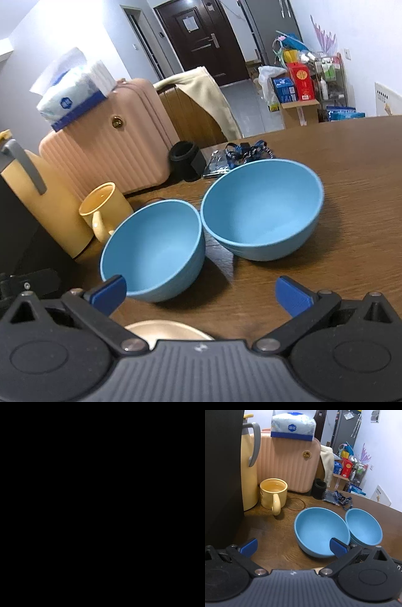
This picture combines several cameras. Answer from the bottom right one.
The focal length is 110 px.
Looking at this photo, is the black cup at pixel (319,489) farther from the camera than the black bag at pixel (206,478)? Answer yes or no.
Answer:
Yes.
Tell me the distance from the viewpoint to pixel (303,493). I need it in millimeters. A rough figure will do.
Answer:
509 millimetres.
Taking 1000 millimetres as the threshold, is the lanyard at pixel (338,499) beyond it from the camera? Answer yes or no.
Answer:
No.
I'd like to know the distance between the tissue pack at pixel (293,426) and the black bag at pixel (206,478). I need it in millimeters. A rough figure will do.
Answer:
292 millimetres.
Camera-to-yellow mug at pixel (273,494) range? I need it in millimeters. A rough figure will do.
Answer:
346 millimetres.
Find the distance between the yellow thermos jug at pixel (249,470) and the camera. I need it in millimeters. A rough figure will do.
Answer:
285 millimetres.
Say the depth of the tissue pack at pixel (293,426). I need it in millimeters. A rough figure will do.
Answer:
288 millimetres.
